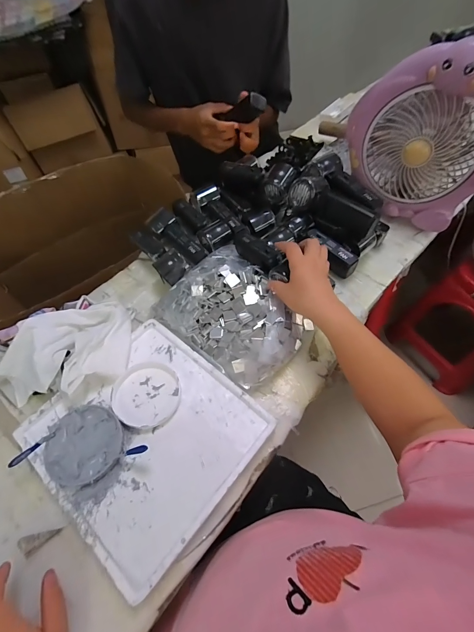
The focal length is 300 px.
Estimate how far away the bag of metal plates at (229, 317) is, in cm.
50.7
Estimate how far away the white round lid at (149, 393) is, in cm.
44.8
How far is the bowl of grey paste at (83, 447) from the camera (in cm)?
40.7
